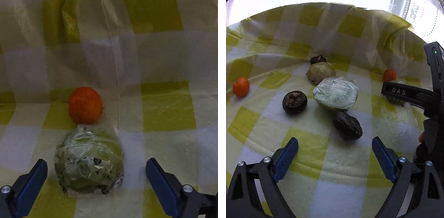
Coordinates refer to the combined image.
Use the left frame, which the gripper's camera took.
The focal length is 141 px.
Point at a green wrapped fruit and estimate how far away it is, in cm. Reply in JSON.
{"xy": [88, 162], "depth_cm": 9.3}
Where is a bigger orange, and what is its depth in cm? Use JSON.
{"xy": [85, 105], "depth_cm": 12.7}
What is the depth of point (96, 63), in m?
0.14
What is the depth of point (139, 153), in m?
0.13
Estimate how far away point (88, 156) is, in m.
0.09
